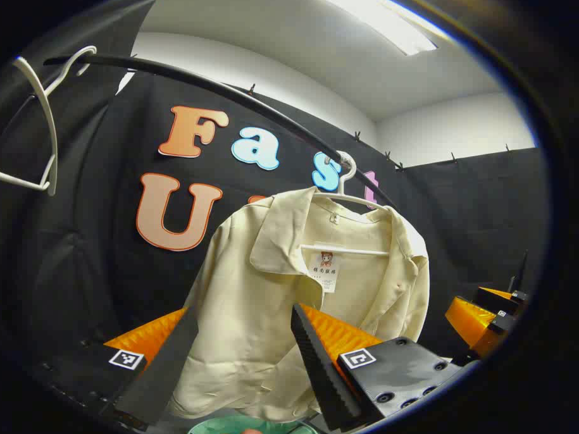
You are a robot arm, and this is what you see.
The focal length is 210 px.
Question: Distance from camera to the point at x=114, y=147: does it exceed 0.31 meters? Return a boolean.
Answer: true

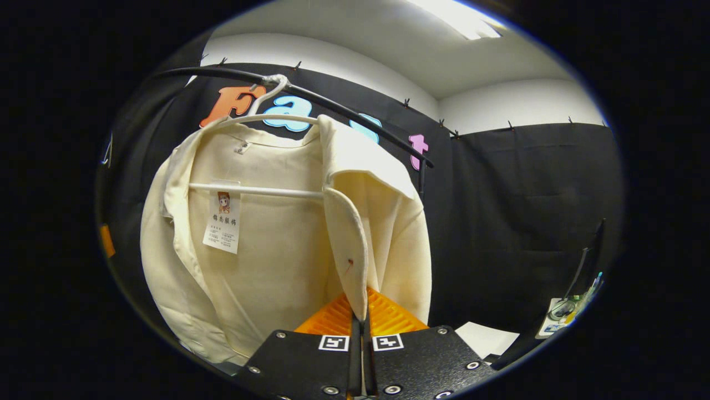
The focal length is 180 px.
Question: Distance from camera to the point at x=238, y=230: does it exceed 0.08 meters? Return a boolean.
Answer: true

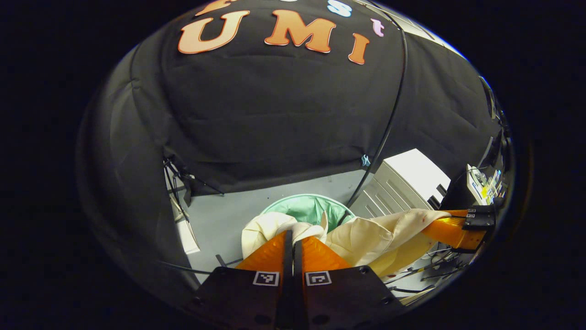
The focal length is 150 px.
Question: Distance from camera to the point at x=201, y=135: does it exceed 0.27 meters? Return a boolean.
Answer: true

